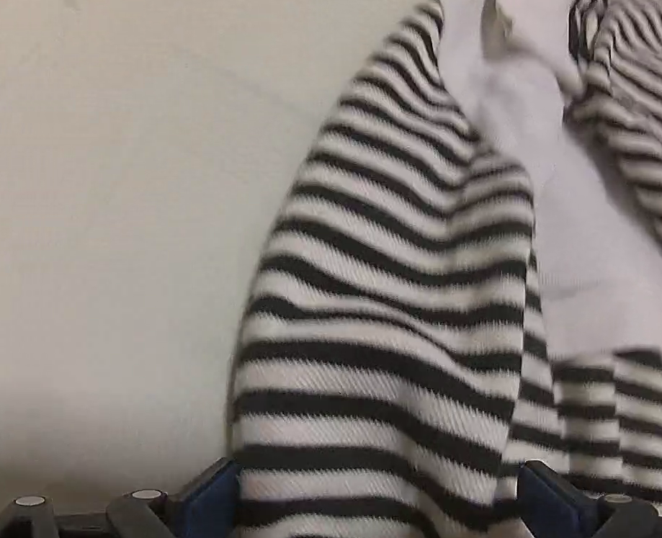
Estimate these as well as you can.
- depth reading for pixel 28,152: 16.3 cm.
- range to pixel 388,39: 22.7 cm.
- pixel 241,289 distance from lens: 17.3 cm.
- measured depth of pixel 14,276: 15.1 cm.
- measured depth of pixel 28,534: 7.6 cm.
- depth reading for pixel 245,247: 17.8 cm.
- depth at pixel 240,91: 19.6 cm.
